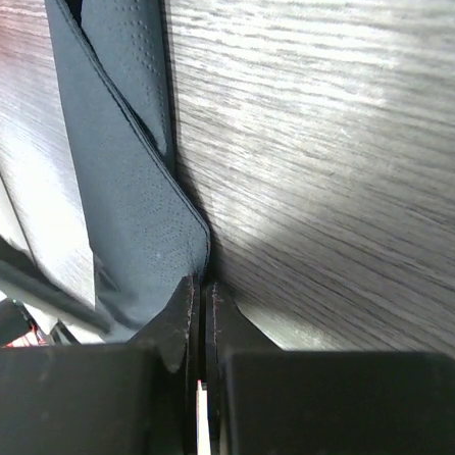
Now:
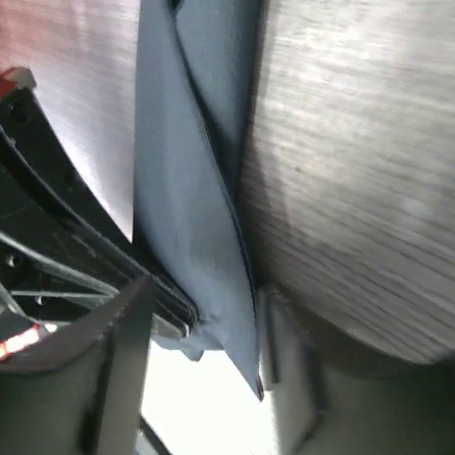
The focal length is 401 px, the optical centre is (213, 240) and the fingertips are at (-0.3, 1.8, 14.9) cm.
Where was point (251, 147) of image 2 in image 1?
[187, 146]
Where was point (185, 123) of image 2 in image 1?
[109, 114]
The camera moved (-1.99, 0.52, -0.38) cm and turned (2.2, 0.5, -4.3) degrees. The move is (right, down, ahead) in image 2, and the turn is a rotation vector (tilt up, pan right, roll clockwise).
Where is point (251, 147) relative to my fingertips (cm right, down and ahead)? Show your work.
Match in image 1: (187, 146)
Lens distortion: small
With the camera's turn undone = (187, 146) rotated by (-2.2, -0.5, 4.3) degrees = (190, 160)
Disparity in x = 190 - 251 = -61 px
Pixels from centre = 190 - 213 = -23 px
Depth = (focal length × move right - pixels from centre × move ahead) / disparity = (401 × (-1.99) - (-23) × (-0.38)) / (-61) = (-797.99 - 8.74) / (-61) = -806.73 / (-61) = 13.2 cm
Right of the camera = (x - centre x) × depth / focal length = (251 - 213) × 13.2 / 401 = 1.3 cm
Down from the camera = (y - centre y) × depth / focal length = (147 - 240) × 13.2 / 401 = -3.1 cm
Offset = (right, down, depth) - fingertips = (1.3, -3.1, 13.2) - (-0.3, 1.8, 14.9) = (1.6, -4.9, -1.7) cm
Would closing now pinch that exact spot? no
